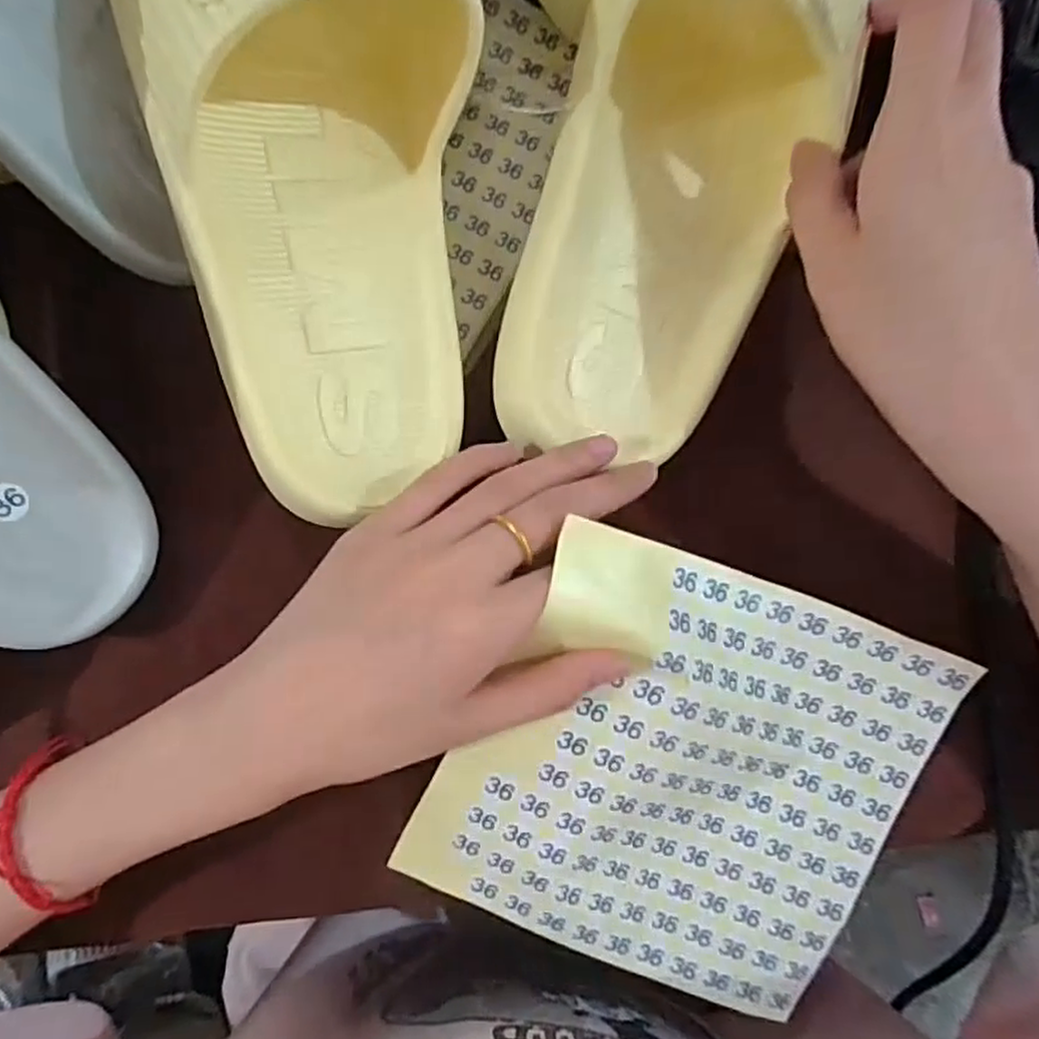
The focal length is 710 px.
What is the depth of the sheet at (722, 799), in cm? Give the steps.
Endpoints: (444, 757), (843, 930)
True size ≈ 15.6 cm
Apparent size = √((843 − 444)² + (930 − 757)²) = 435 px
Distance = focal length × true size ÷ apparent size = 710 × 15.6 ÷ 435 = 25.5 cm
